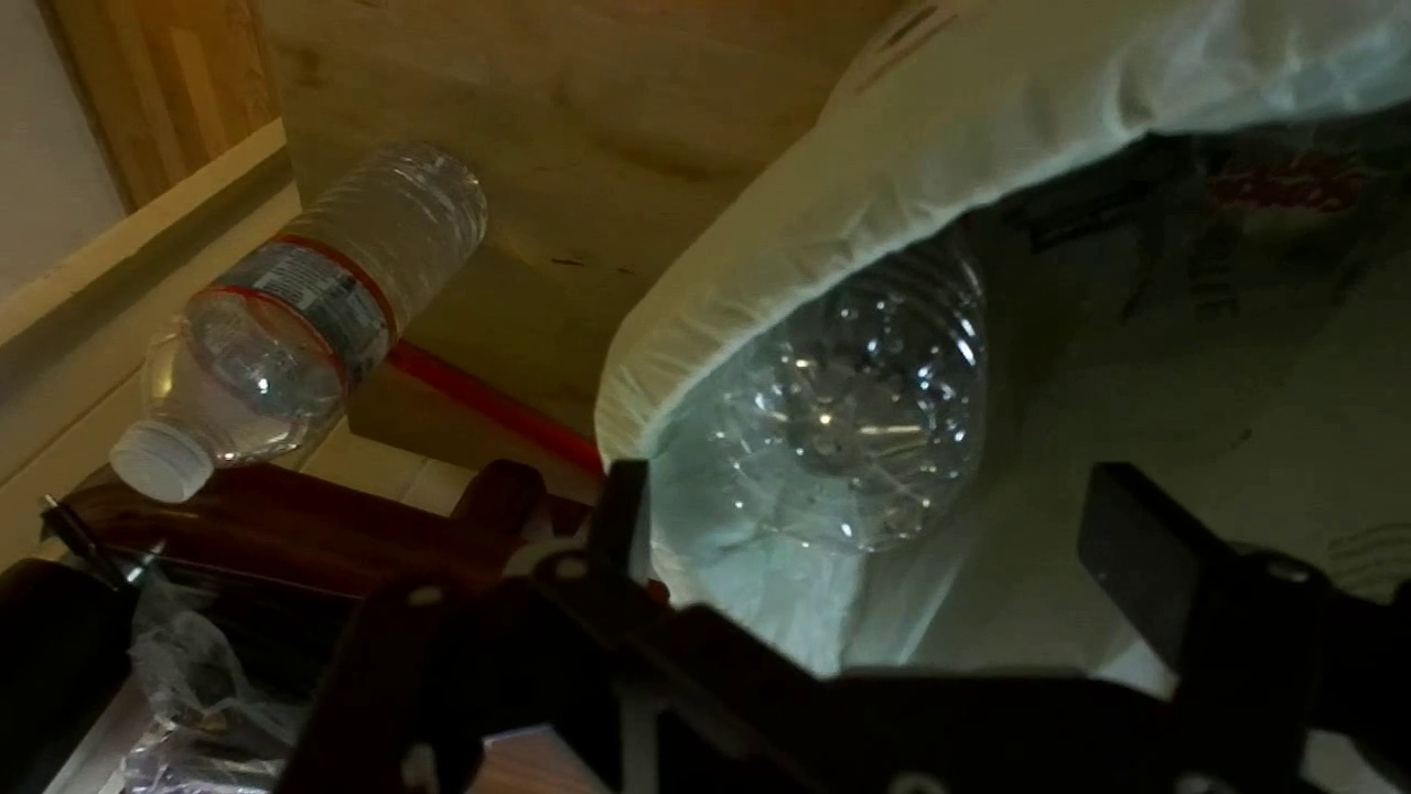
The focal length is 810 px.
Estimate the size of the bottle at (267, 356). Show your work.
Physical size ≈ 19.5 cm
Edges: (119, 474), (480, 188)
Size in pixels = √((480 − 119)² + (474 − 188)²) = 461 px
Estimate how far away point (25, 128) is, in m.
1.453
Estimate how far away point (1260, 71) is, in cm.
10.4
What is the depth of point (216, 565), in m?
0.383
